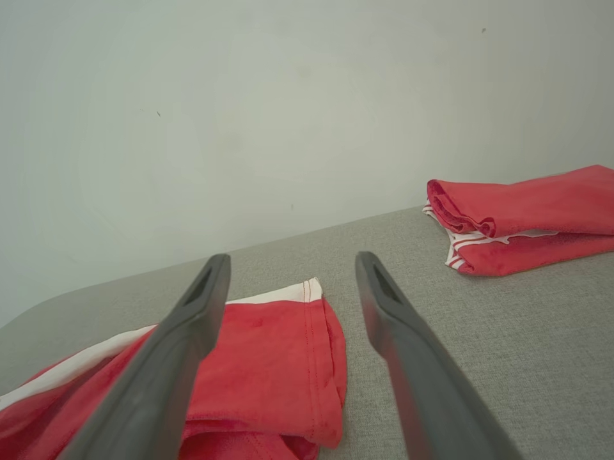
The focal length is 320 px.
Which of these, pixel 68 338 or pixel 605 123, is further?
pixel 605 123

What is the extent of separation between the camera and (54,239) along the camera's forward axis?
0.740 m

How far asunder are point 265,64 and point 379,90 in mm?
199

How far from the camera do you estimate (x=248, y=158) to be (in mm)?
615

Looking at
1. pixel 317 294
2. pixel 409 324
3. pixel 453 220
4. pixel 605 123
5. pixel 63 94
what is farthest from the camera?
pixel 63 94

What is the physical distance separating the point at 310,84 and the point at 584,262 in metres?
0.468

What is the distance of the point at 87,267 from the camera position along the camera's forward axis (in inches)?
29.92

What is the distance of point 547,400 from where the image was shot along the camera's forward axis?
0.553 feet

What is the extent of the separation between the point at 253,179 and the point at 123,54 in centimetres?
31.6

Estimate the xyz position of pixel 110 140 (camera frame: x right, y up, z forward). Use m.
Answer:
(-0.396, 0.180, 0.632)

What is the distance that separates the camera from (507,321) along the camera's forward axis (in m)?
0.222

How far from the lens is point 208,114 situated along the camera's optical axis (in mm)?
591

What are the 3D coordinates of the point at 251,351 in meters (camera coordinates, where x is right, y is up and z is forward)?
(-0.044, -0.097, 0.241)

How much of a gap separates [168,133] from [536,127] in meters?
0.664

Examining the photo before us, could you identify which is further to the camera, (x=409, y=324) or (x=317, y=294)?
(x=317, y=294)

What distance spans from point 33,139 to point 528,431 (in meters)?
0.905

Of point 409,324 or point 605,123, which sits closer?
point 409,324

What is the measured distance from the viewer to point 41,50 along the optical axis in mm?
584

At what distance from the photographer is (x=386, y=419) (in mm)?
186

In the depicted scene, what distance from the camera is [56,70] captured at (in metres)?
0.594

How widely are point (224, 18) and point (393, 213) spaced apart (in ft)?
1.390

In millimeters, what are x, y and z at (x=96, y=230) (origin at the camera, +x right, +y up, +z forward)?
(-491, -2, 717)

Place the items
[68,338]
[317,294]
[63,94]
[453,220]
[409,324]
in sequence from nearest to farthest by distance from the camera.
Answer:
[409,324], [317,294], [453,220], [68,338], [63,94]
